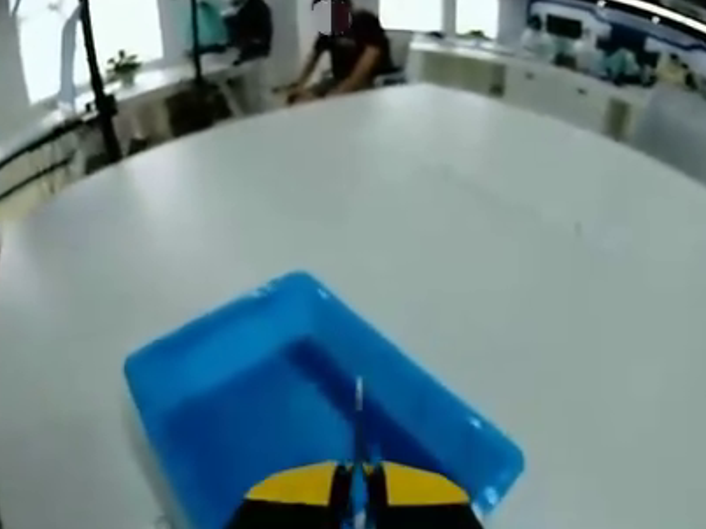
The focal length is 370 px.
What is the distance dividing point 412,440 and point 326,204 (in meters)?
0.286

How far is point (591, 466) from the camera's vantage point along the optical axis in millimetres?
162

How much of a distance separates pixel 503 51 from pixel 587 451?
14.540 feet

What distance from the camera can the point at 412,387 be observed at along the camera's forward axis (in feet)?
0.554

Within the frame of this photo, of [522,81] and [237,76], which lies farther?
[522,81]

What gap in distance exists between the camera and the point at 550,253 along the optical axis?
13.09 inches

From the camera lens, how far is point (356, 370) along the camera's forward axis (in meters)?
0.206

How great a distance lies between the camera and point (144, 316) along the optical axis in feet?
0.884

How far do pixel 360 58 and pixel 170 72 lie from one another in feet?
4.553

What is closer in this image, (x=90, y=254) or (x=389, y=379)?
(x=389, y=379)

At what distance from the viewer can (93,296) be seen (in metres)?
0.288

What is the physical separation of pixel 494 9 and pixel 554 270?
6283mm

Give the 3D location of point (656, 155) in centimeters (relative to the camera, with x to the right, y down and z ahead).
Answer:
(110.4, -41.8, 97.8)

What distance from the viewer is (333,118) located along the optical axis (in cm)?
70.7

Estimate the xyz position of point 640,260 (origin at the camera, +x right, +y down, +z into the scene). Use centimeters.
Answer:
(32.2, -0.9, 32.6)

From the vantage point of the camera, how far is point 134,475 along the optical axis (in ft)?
0.534

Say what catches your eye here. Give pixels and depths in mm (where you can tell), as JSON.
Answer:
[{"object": "tweezers", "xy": [358, 423]}, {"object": "open container", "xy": [260, 396], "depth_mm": 211}]

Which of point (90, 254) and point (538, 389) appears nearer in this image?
point (538, 389)
